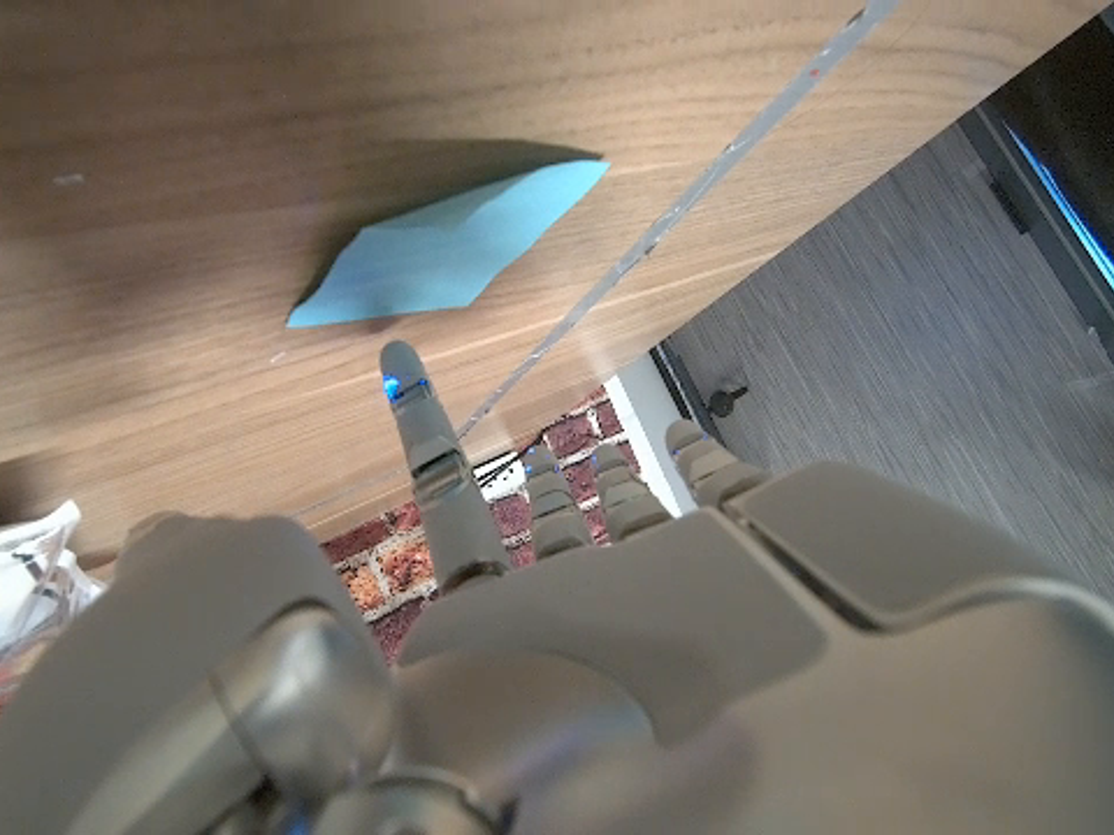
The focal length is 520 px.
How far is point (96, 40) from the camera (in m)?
0.07
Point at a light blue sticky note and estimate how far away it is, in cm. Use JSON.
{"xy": [423, 258], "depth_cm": 15.3}
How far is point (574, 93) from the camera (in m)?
0.12
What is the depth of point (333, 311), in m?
0.16
